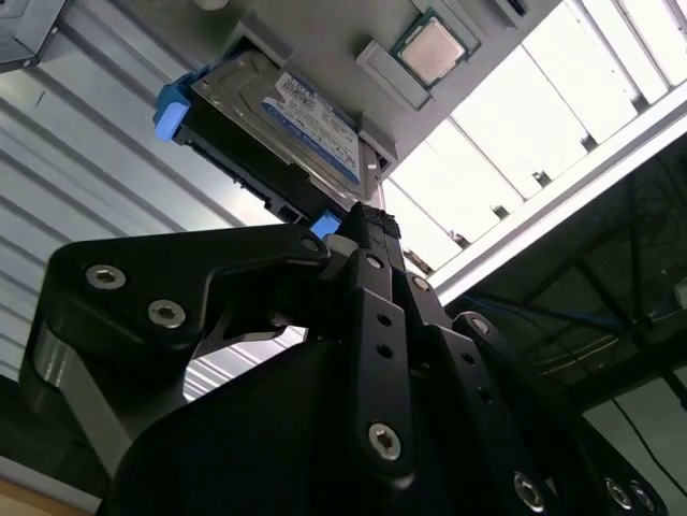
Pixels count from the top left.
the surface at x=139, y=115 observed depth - 31cm.
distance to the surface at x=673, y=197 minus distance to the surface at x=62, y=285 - 112cm.
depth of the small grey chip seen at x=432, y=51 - 27cm.
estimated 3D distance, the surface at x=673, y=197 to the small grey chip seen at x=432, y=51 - 127cm.
